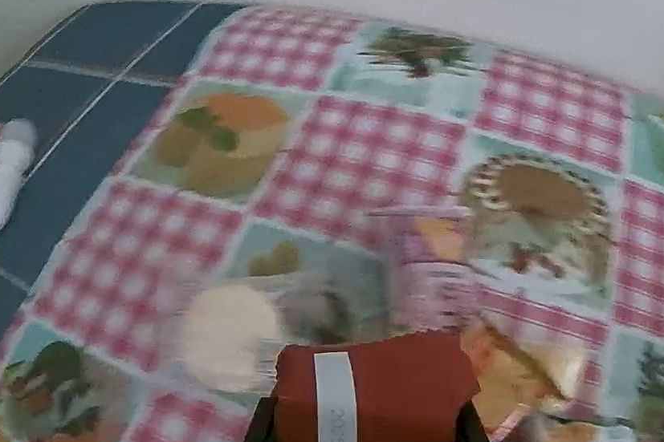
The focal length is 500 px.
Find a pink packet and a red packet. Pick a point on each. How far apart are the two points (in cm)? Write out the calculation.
Pink packet: at (432, 282), depth ≈ 25.0 cm
Red packet: at (364, 420), depth ≈ 9.4 cm
Offset in the image plane ≈ 4.5 cm
Depth offset = 25.0 - 9.4 = 15.6 cm
Total distance = √(offset in the image plane² + depth offset²) = √(4.5² + 15.6²) = 16.2 cm
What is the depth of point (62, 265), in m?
0.304
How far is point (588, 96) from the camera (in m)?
0.350
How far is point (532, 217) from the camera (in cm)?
31.1
